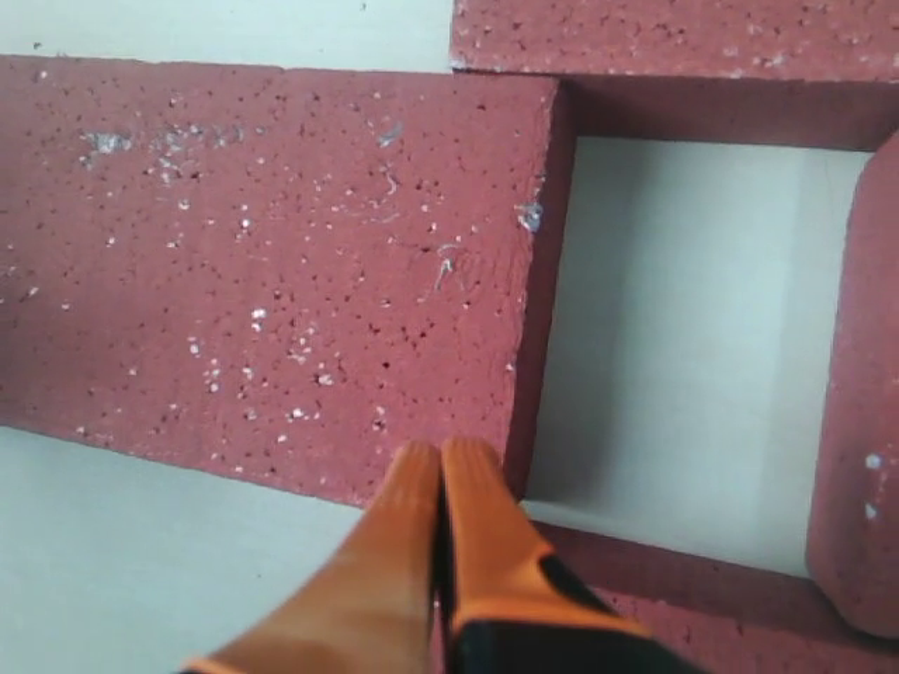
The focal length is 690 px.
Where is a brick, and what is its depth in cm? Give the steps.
Location: (273, 273)
Edges: (271, 484), (288, 72)
Size in the image = sqrt((288 - 271)^2 + (484 - 72)^2) = 412 px
True size ≈ 11.9 cm
Distance from the camera = focal length * true size / size in the image = 690 * 11.9 / 412 = 19.9 cm
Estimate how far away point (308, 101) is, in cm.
20.1
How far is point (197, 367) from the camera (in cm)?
20.5
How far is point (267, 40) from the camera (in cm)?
27.5
